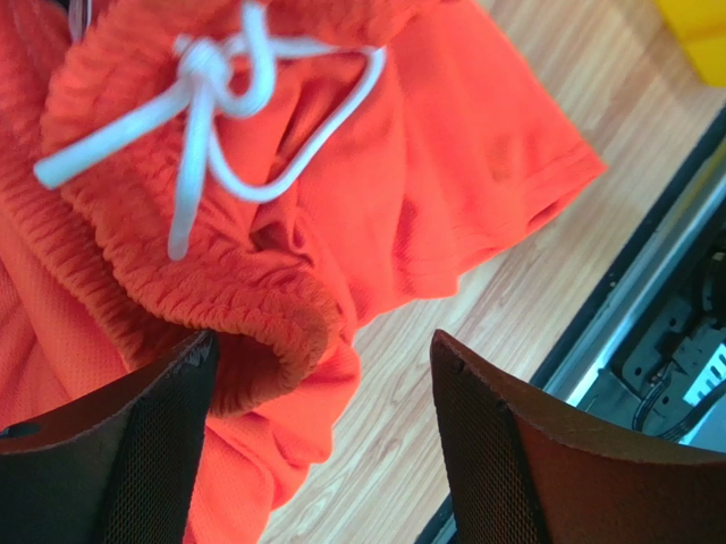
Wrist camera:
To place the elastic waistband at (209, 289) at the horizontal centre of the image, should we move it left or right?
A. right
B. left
A.
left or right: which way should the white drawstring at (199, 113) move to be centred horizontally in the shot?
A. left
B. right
B.
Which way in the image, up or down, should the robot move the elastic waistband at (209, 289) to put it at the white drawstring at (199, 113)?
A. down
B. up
B.
